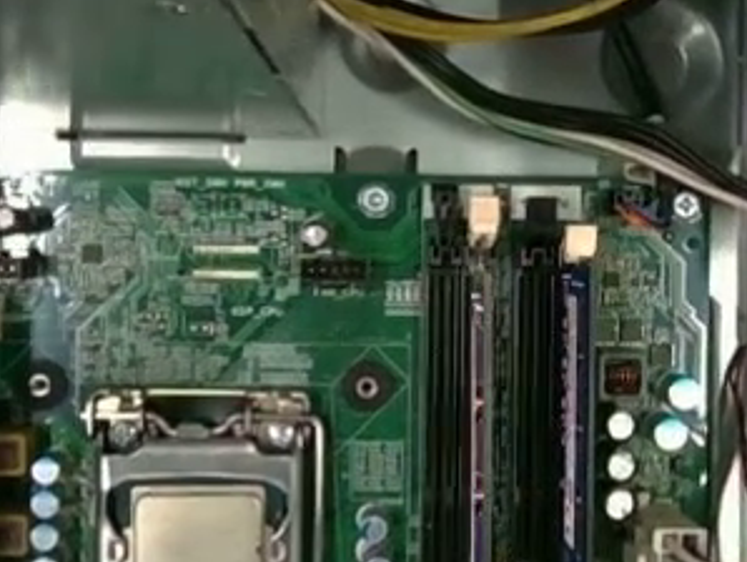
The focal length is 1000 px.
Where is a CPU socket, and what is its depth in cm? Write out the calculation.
Location: (206, 477)
Edge pixels: (101, 536), (314, 536)
Size in pixels = 314 - 101 = 213 px
True size ≈ 4.7 cm
Depth = focal length * true size / size in pixels = 1000 * 4.7 / 213 = 22.1 cm
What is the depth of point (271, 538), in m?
0.22
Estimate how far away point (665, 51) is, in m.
0.24
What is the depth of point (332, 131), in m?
0.24
